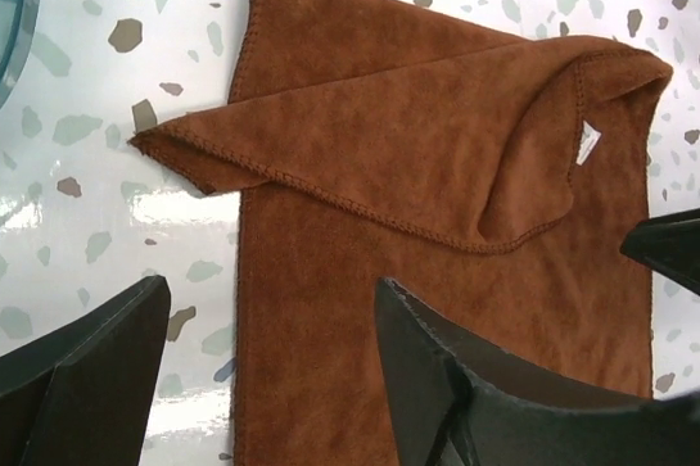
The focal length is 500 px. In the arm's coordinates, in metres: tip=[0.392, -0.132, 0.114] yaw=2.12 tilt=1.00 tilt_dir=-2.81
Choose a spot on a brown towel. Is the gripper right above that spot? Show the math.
Brown towel: at (396, 140)
Spot straight below the gripper: (208, 279)
Gap right in the picture ≈ 0.102 m
Gap up in the picture ≈ 0.077 m
Picture right, in the arm's axes = (cos(yaw), sin(yaw)) = (cos(2.12), sin(2.12)) = (-0.522, 0.853)
Picture up, in the arm's axes = (-sin(yaw), cos(yaw)) = (-0.853, -0.522)
Move = gap right × picture right + gap up × picture up = 0.102 × (-0.522, 0.853) + 0.077 × (-0.853, -0.522) = (-0.119, 0.047) m
Goal = tip + move = (0.392, -0.132) + (-0.119, 0.047) = (0.273, -0.085) m
Distance to move = √((-0.119)² + 0.047²) = 0.128 m
Lined up (within 0.02 m)? 0.128 ≥ 0.02, so no
